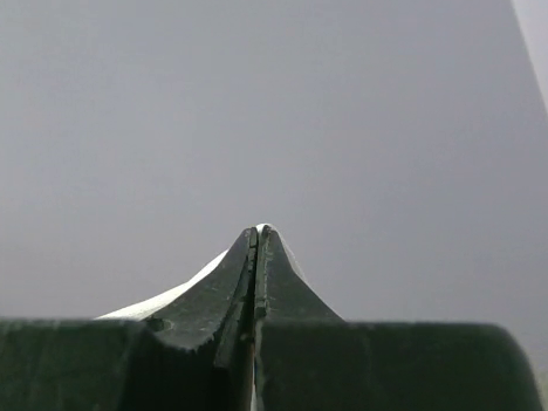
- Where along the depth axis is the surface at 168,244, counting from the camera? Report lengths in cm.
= 77.8
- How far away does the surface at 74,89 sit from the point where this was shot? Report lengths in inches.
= 27.2
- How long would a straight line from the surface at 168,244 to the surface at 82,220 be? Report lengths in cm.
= 14.9
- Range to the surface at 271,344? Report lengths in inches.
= 1.3
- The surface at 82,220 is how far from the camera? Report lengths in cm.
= 77.4
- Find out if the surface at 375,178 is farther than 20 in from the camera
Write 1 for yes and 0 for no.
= 1
